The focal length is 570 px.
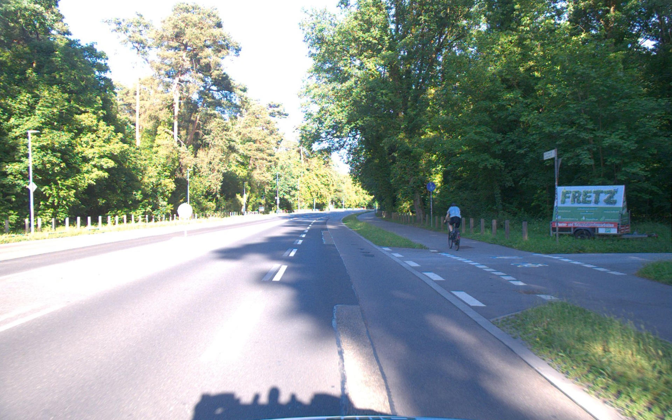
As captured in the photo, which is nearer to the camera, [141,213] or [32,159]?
[32,159]

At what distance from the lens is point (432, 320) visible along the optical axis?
7.89 meters

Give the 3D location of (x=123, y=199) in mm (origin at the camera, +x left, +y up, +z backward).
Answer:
(17409, 542, -45028)

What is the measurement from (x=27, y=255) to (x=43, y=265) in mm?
3795

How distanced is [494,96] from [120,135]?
1223 inches

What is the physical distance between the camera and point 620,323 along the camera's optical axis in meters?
7.09

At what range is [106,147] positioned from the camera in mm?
38974

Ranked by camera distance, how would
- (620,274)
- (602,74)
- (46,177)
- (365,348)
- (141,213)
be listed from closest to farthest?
(365,348) < (620,274) < (602,74) < (46,177) < (141,213)

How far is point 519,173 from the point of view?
1183 inches

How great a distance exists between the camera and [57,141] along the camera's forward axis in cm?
3361

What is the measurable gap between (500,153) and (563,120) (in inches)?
204

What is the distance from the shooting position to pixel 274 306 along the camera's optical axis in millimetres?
8960

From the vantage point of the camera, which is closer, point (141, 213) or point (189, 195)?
point (141, 213)

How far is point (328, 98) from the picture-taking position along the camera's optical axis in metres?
47.9

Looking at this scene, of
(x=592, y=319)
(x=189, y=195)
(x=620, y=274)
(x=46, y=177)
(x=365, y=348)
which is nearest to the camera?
(x=365, y=348)

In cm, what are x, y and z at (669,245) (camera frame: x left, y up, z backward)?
(-1096, -122, -1887)

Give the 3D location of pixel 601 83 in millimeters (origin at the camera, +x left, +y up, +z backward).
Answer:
(-11266, 5082, -24473)

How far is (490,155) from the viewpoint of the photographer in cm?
3030

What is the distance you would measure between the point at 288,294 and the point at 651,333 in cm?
567

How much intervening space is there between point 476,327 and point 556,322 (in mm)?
1025

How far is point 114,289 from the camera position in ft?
34.3

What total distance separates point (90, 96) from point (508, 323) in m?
37.0

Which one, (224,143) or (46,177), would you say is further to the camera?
(224,143)
